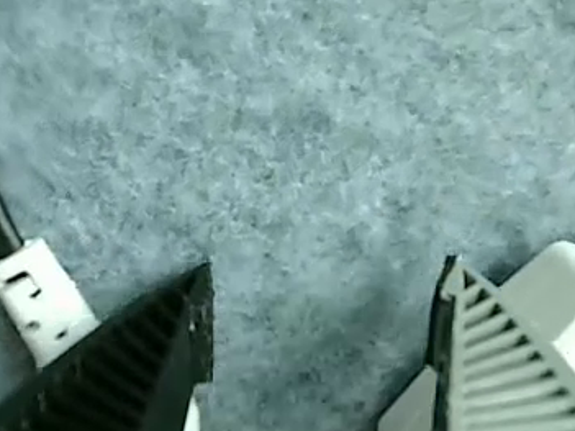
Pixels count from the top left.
In the depth comparison of the loose white two-prong plug @ (41, 300) and the surface at (503, 176), the closer one is the loose white two-prong plug @ (41, 300).
In camera coordinates, the surface at (79, 318) has a depth of 4.9 inches.
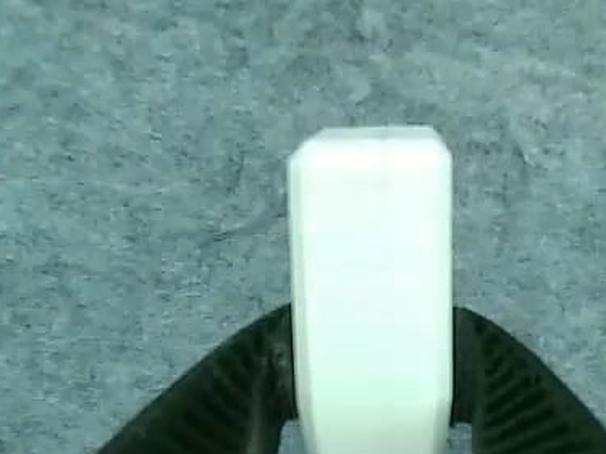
In the depth comparison of the white block @ (369, 277) and the surface at (454, 136), the closer one is the white block @ (369, 277).
In camera coordinates, the surface at (29, 323) has a depth of 8.1 inches.
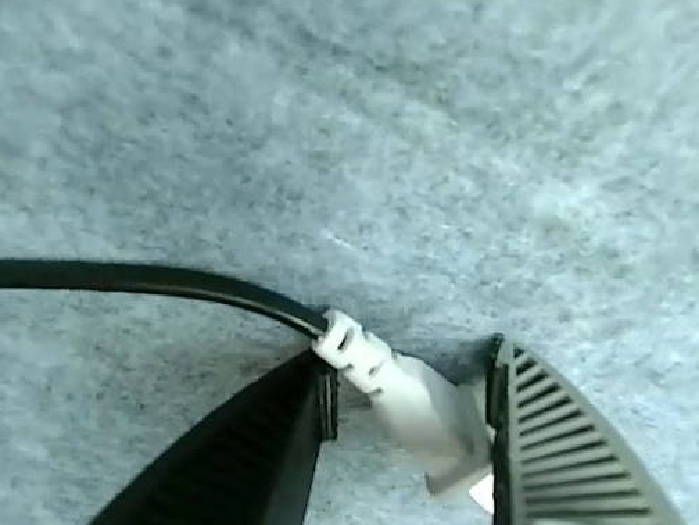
In the depth comparison of the surface at (508, 367) and the surface at (17, 88), the closer one is the surface at (17, 88).
In camera coordinates, the surface at (608, 425) has a depth of 3.8 inches.
